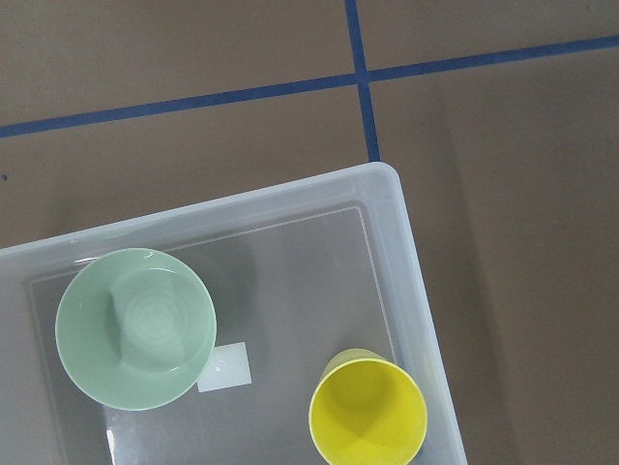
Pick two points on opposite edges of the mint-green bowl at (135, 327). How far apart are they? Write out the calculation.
Real size: about 12.2 cm
Opposite edges: (135, 248), (135, 411)
Size in pixels = 411 - 248 = 163 px
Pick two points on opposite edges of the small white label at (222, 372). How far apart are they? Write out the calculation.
Real size: about 3.4 cm
Opposite edges: (218, 347), (225, 388)
Size in pixels = sqrt((225 - 218)^2 + (388 - 347)^2) = 42 px
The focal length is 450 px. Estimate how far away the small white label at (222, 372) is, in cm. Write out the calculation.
Distance from the camera = focal length * real size / size in pixels = 450 * 3.4 / 42 = 36.4 cm
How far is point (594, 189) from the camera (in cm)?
38.2
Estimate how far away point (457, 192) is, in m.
0.383
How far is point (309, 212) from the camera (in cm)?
38.1
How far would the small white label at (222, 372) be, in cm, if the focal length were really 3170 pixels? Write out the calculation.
Distance from the camera = focal length * real size / size in pixels = 3170 * 3.4 / 42 = 256.6 cm
